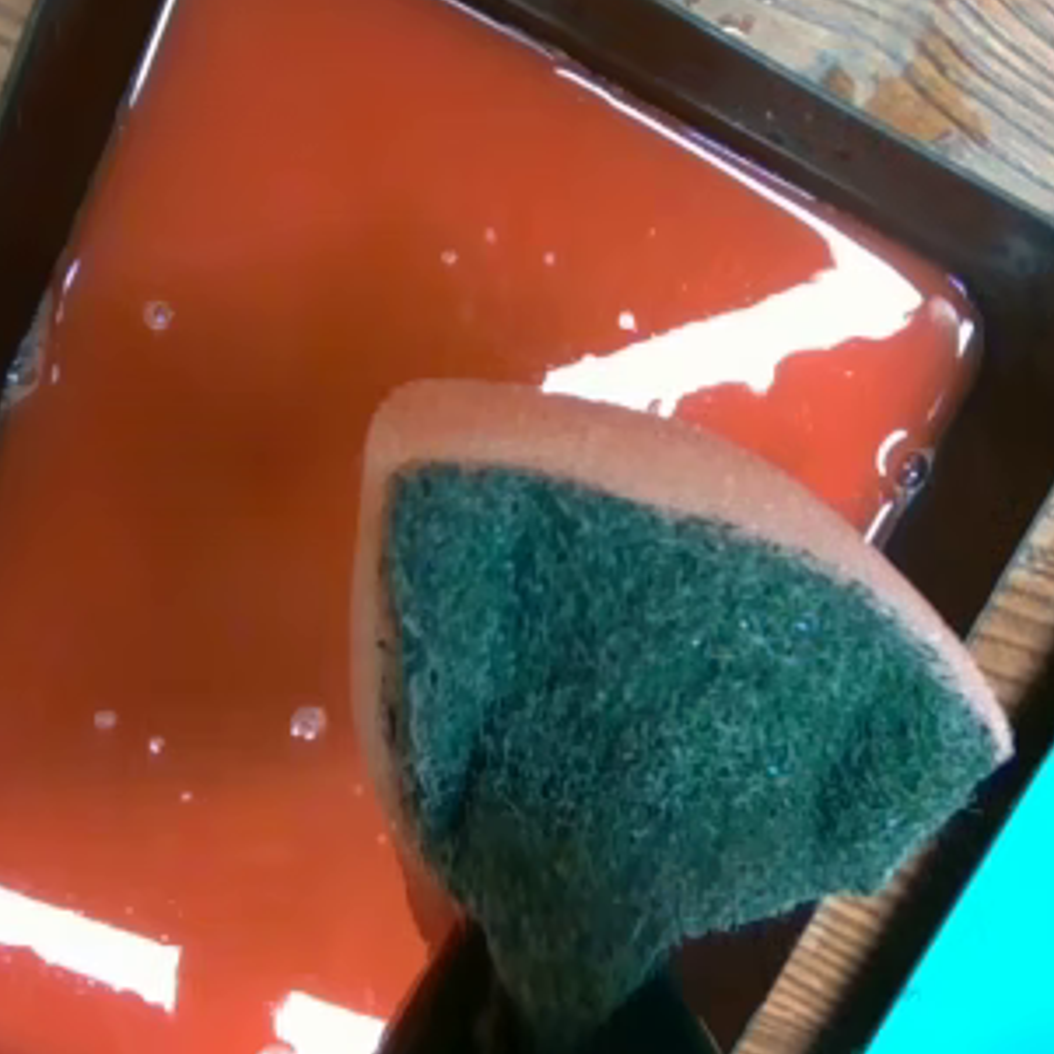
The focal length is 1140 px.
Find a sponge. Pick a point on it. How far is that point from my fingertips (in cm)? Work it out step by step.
Where the fingertips would meet: at (534, 972), depth ~ 9.5 cm
Sponge: at (677, 723), depth ~ 8.0 cm
Forward = object depth - fingertip depth = 8.0 - 9.5 = -1.5 cm
Right of the fingertips ~ 1.0 cm
Down from the fingertips ~ -2.3 cm
Straight-line distance = sqrt(forward**2 + right**2 + down**2) = sqrt((-1.5)**2 + 1.0**2 + (-2.3)**2) = 2.9 cm
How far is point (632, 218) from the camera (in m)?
0.219
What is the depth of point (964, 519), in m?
0.223
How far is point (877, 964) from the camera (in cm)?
27.5
